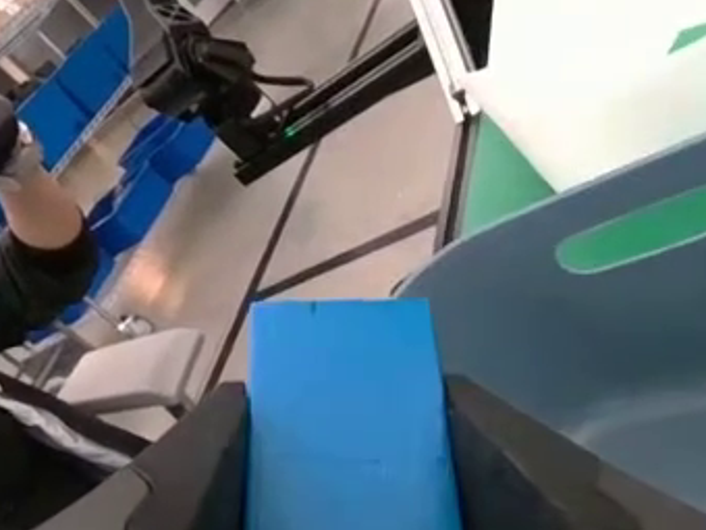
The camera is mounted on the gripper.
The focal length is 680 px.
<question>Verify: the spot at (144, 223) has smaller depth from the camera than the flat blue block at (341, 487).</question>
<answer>No</answer>
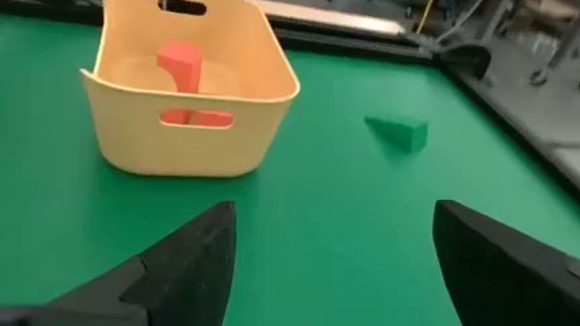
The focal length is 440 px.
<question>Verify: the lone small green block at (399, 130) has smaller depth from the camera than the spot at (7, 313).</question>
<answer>No</answer>
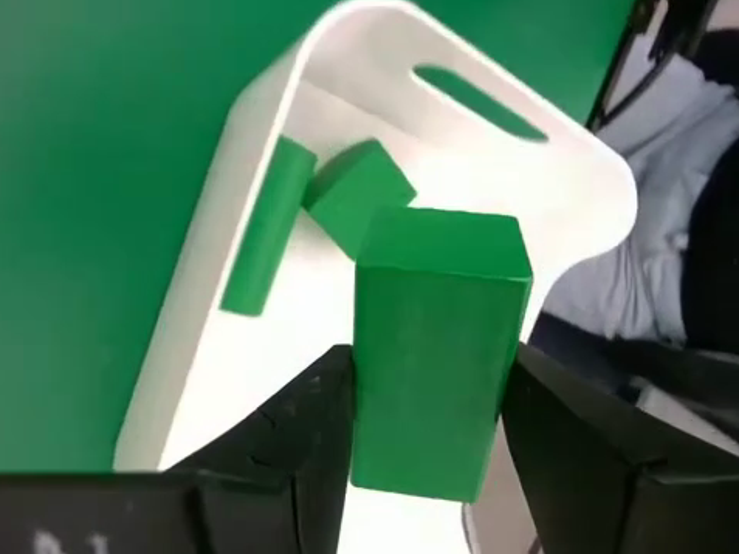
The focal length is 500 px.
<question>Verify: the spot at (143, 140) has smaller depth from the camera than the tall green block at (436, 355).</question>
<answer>No</answer>
